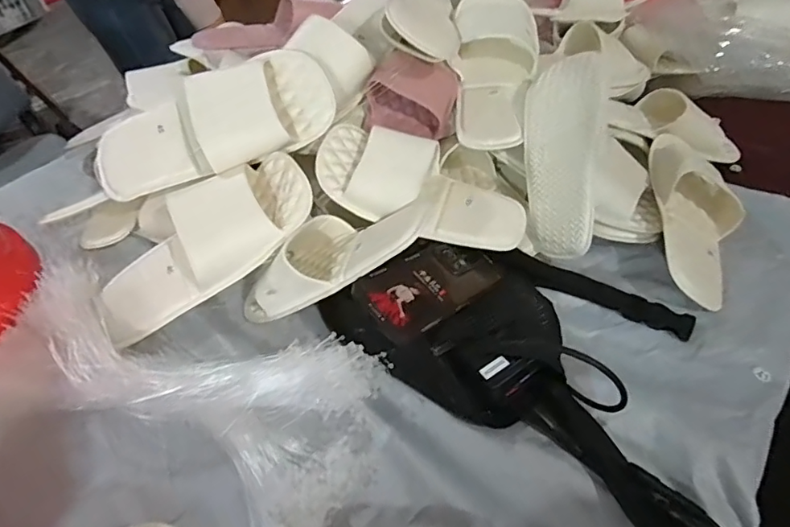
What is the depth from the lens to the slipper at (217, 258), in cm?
51.9
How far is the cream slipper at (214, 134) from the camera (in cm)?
54.8
